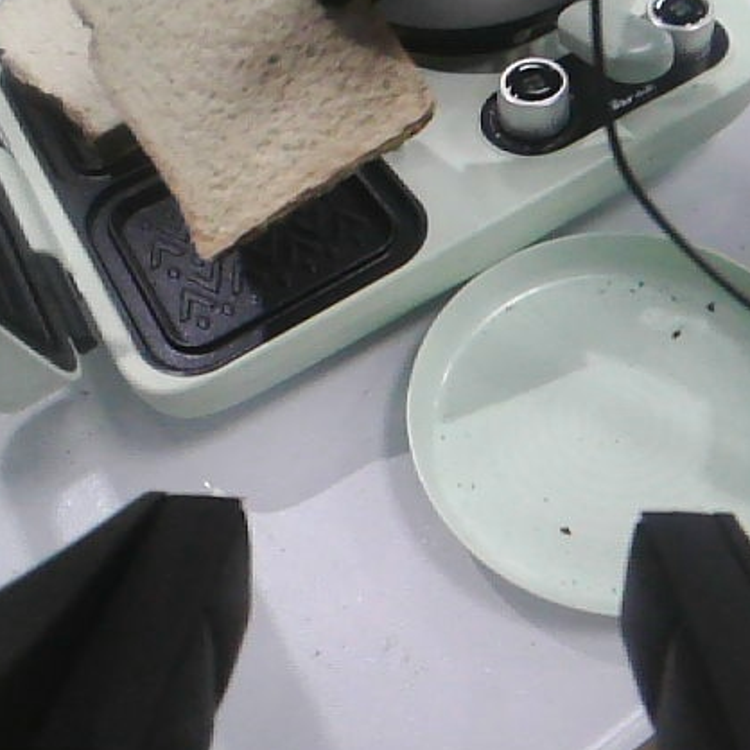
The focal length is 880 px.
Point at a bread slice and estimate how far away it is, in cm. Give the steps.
Position in the image: (257, 92)
Edges: (127, 123), (326, 9)
Span in pixels = sqrt((326 - 127)^2 + (123 - 9)^2) = 229 px
Physical span: about 9.1 cm
Distance from the camera = focal length * physical span / span in pixels = 880 * 9.1 / 229 = 35.0 cm
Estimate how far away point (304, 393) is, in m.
0.420
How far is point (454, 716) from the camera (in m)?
0.339
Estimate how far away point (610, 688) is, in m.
0.339
